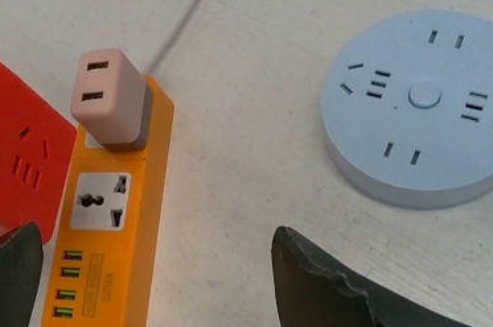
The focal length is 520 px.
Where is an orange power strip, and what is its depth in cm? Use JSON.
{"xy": [109, 240], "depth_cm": 28.2}
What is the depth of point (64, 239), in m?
0.292
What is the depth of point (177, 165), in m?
0.319
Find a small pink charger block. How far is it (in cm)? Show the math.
Location: (109, 95)
Endpoints: (106, 146), (111, 49)
Size in pixels = sqrt((111 - 106)^2 + (146 - 49)^2) = 97 px
Physical size ≈ 5.3 cm
Depth = focal length * physical size / size in pixels = 520 * 5.3 / 97 = 28.4 cm
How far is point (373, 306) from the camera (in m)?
0.089
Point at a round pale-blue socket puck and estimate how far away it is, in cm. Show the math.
Location: (431, 104)
Endpoints: (432, 11), (432, 207)
Size in pixels = 207 - 11 = 196 px
Physical size ≈ 10.3 cm
Depth = focal length * physical size / size in pixels = 520 * 10.3 / 196 = 27.3 cm
